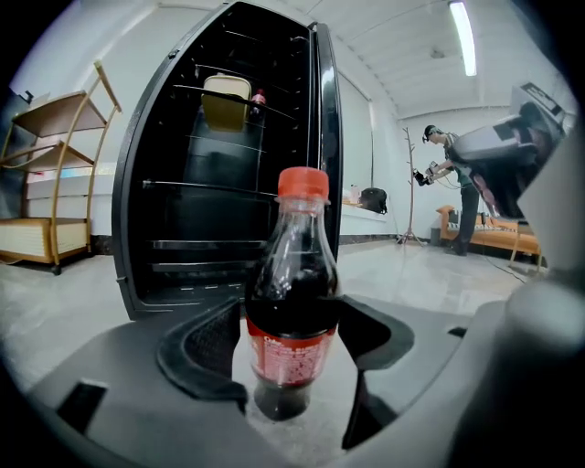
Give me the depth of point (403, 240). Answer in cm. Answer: 166.0 cm.
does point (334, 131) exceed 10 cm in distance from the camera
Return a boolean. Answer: True
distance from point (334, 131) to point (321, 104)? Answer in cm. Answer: 9.8 cm.
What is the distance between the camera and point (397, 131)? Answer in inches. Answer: 86.4 in.
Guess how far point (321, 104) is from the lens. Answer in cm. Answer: 26.8 cm.
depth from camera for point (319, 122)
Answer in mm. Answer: 277 mm.
